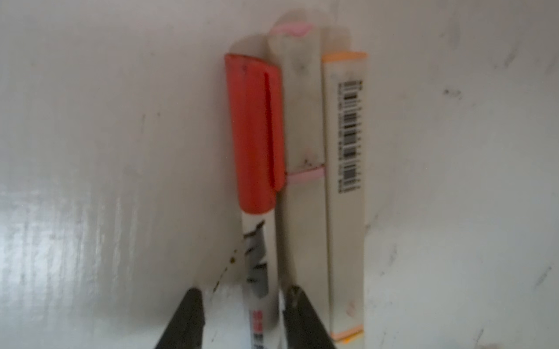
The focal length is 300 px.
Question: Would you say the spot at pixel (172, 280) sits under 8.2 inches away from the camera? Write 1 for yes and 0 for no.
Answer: 1

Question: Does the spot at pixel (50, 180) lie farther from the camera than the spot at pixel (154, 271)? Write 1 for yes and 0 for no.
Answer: 0

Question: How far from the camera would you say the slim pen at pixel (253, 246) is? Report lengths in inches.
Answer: Around 3.6 inches

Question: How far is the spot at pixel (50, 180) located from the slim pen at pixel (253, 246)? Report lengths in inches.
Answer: Around 2.3 inches

